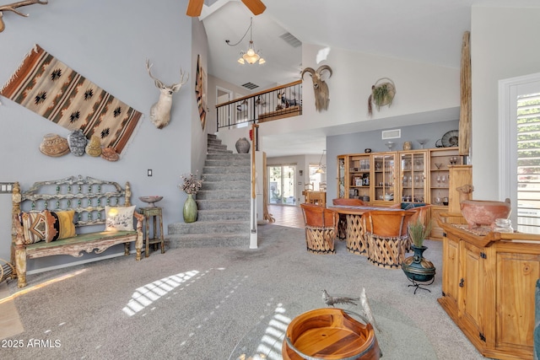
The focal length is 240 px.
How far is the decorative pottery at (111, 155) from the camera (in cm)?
380.1
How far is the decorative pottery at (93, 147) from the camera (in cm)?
363.8
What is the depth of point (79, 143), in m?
3.492
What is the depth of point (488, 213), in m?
1.736
